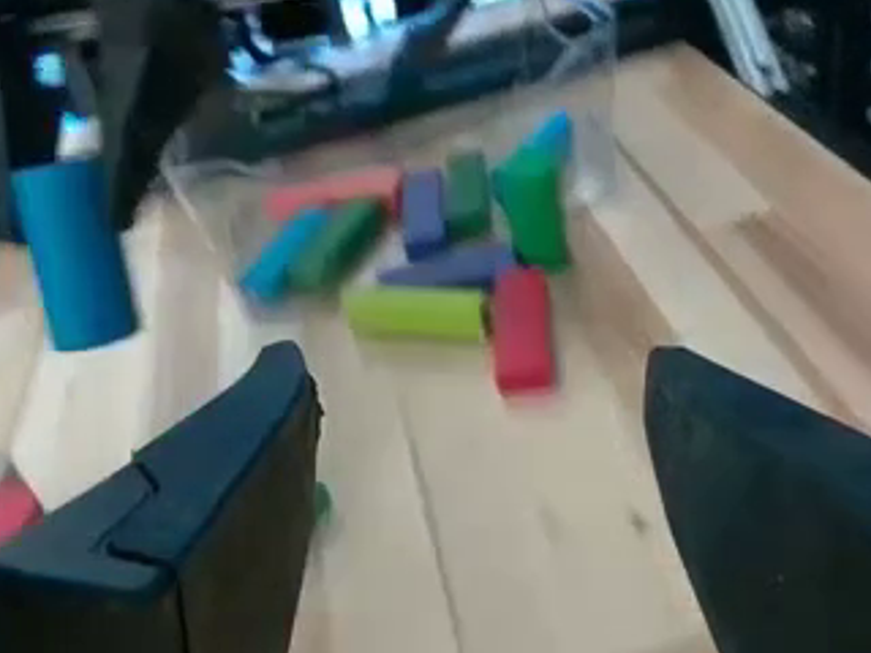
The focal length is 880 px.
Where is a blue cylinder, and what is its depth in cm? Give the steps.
Location: (85, 303)
Endpoints: (53, 165), (98, 344)
Size in pixels = √((98 − 53)² + (344 − 165)²) = 185 px
Physical size ≈ 6.0 cm
Distance = focal length × physical size / size in pixels = 880 × 6.0 / 185 = 28.5 cm
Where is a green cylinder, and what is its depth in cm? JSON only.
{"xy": [387, 311], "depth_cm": 44.2}
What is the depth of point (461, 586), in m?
0.326
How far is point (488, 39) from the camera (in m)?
0.669
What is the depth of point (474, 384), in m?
0.413
